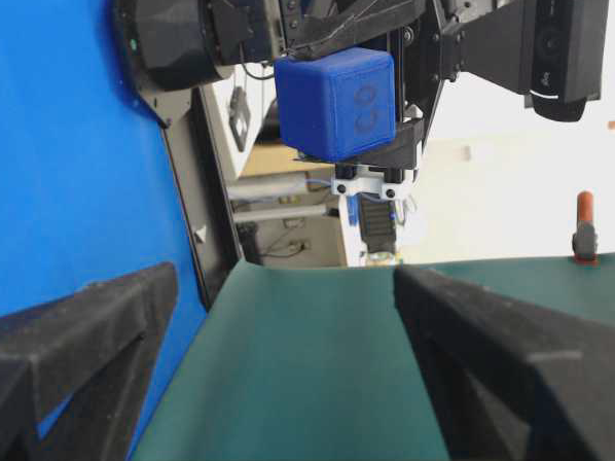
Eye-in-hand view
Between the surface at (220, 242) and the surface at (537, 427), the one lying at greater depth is the surface at (220, 242).
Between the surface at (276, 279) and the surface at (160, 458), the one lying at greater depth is the surface at (276, 279).
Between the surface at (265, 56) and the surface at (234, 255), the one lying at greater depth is the surface at (234, 255).
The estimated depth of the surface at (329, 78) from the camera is 0.27 meters.
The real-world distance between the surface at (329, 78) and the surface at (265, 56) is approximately 0.48 meters.
